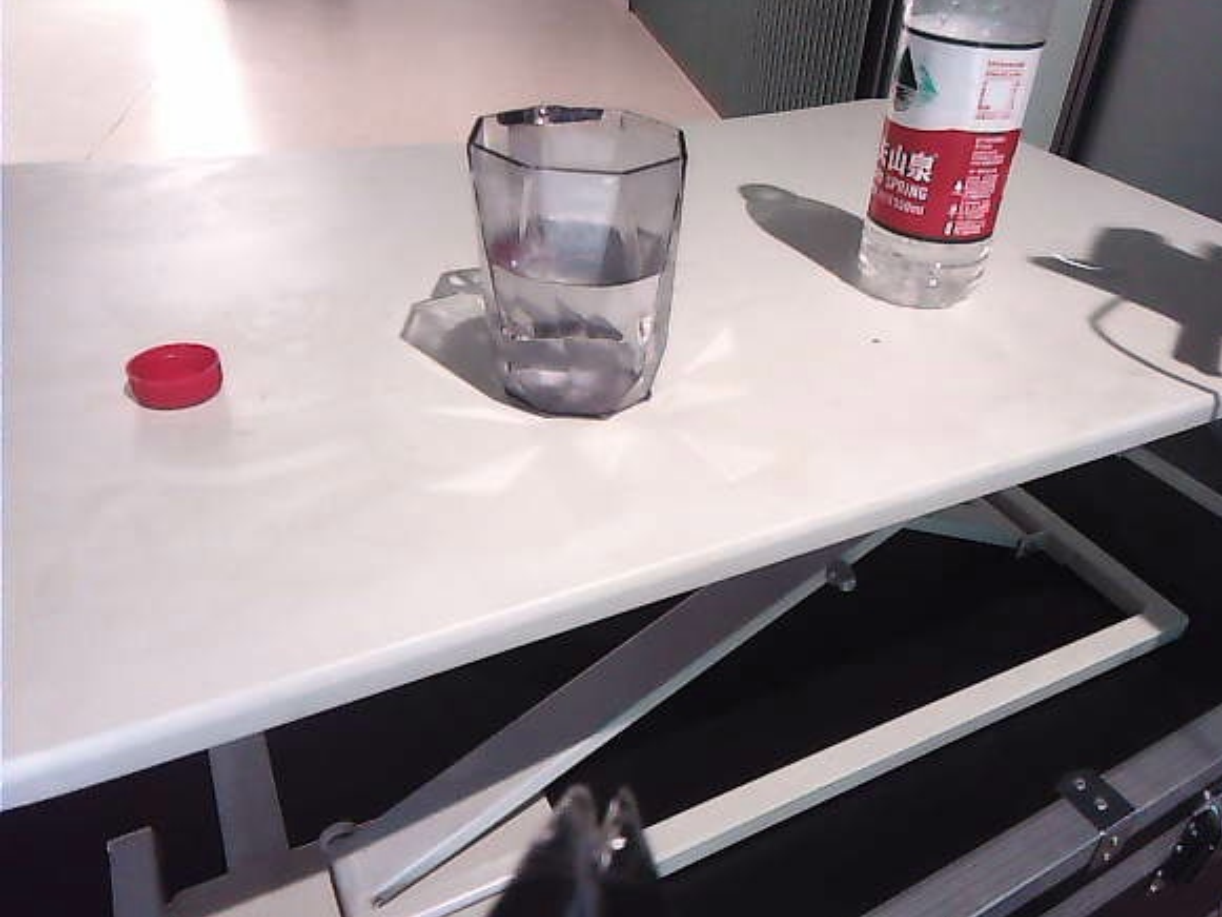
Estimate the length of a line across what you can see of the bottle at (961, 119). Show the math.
Physical size ~ 6.1 cm
Edges: (890, 106), (1018, 130)
Size in pixels = sqrt((1018 - 890)**2 + (130 - 106)**2) = 130 px
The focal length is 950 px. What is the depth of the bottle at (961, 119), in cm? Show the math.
Distance from the camera = focal length * physical size / size in pixels = 950 * 6.1 / 130 = 44.6 cm
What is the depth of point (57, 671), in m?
0.260
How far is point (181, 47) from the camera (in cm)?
369.3
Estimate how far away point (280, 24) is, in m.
4.126
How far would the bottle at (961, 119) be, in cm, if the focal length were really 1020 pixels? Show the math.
Distance from the camera = focal length * physical size / size in pixels = 1020 * 6.1 / 130 = 47.9 cm
